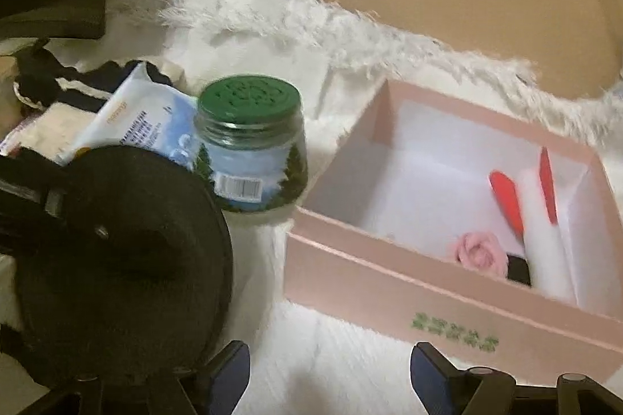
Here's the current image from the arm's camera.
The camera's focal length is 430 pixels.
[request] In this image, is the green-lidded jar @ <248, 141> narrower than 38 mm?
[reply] no
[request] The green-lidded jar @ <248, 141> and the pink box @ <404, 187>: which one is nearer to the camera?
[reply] I'd say the green-lidded jar.
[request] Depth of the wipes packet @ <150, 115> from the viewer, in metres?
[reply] Depth: 0.285 m.
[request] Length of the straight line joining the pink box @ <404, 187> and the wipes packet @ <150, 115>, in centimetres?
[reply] Estimated: 20.5 cm.
